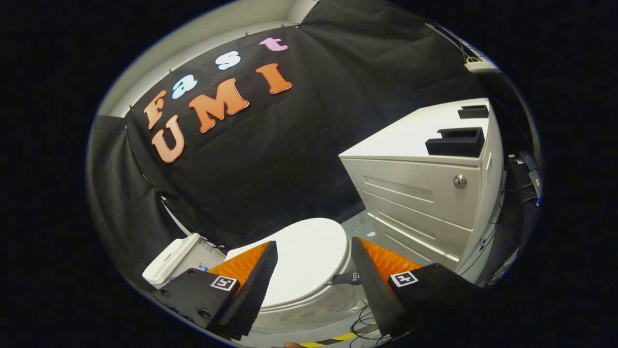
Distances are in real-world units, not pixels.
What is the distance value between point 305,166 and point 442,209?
92.2 centimetres

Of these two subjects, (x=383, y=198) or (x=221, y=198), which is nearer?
(x=383, y=198)

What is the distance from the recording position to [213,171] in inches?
35.95

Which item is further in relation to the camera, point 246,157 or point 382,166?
point 246,157

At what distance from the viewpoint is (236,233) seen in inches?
43.52

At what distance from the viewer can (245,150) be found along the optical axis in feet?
3.047

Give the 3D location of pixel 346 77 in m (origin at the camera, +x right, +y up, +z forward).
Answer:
(0.244, 0.874, 0.911)

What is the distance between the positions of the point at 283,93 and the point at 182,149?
0.835m

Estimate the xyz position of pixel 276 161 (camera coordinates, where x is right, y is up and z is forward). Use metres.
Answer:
(-0.243, 0.143, 1.002)

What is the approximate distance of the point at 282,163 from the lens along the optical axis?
1017mm

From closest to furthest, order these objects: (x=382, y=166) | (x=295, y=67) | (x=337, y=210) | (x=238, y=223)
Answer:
(x=382, y=166) → (x=295, y=67) → (x=238, y=223) → (x=337, y=210)

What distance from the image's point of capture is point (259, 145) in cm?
94.5

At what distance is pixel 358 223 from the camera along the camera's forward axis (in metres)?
1.040

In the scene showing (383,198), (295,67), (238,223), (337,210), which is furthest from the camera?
(337,210)

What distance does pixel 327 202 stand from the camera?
3.897 feet

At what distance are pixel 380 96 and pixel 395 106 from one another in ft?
0.470

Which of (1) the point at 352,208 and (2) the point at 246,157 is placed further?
(1) the point at 352,208

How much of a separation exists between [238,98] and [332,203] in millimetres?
1099

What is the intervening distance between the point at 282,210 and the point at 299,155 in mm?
475

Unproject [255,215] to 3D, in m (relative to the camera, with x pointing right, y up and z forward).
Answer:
(-0.429, -0.299, 1.087)

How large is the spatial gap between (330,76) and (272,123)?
1.950 feet

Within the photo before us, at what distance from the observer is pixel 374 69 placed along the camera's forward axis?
33.16 inches

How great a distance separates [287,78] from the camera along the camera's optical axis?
85.3cm
